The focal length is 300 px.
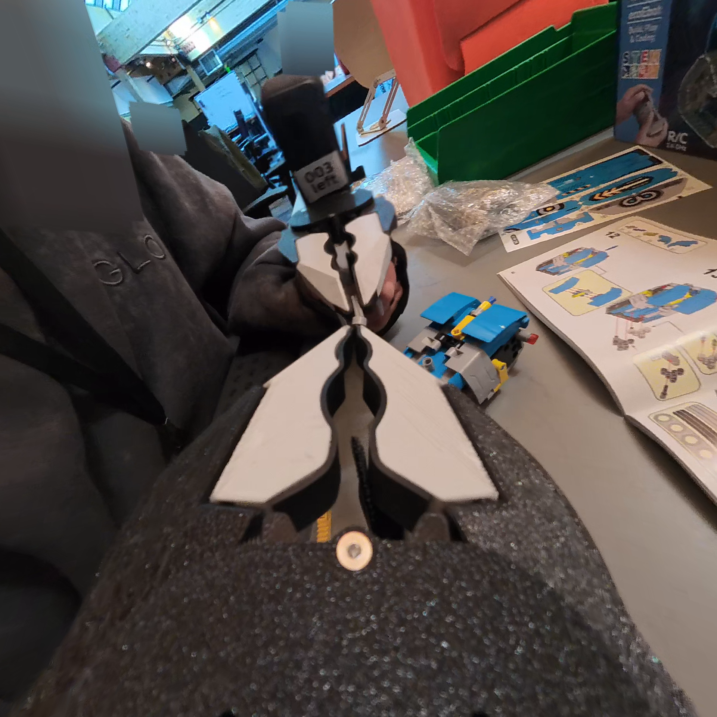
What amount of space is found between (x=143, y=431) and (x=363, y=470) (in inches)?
7.29

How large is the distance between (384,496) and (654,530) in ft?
0.56

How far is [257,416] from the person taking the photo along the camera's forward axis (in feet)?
0.27

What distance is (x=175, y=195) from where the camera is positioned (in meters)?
0.31

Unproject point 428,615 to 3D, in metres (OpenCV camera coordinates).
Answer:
(0.010, 0.038, 0.044)

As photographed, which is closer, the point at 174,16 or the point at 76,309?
the point at 76,309

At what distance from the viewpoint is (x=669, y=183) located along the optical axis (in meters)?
0.29

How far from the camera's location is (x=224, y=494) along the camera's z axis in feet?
0.21

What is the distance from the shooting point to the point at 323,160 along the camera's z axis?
238 mm

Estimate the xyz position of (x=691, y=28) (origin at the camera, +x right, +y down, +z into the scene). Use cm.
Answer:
(28.3, -28.1, 25.6)

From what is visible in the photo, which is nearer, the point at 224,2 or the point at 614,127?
the point at 614,127

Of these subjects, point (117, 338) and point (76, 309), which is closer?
point (76, 309)

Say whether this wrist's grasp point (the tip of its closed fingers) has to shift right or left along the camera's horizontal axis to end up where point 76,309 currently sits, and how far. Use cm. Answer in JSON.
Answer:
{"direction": "left", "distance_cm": 19.7}

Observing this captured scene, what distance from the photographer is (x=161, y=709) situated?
1.44 inches

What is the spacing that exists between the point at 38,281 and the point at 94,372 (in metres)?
0.07

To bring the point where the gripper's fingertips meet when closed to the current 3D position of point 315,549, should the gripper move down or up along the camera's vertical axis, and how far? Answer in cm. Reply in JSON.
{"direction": "down", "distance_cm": 4.8}

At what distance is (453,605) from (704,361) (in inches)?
9.16

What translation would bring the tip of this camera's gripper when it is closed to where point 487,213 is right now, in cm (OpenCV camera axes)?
(14.6, -14.8, 18.6)

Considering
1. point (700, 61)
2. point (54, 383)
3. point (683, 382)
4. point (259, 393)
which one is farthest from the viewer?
point (700, 61)

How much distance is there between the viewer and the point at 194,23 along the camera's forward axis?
446.7 cm

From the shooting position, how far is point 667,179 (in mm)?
300

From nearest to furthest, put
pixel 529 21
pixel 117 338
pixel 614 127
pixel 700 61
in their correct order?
pixel 117 338, pixel 700 61, pixel 614 127, pixel 529 21

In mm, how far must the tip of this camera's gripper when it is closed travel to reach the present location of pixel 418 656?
125

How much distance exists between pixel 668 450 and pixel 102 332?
368 millimetres

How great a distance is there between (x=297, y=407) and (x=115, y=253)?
274 millimetres

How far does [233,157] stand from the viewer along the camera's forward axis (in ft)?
9.20

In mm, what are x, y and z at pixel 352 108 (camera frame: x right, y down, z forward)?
(-48, -2051, 2472)
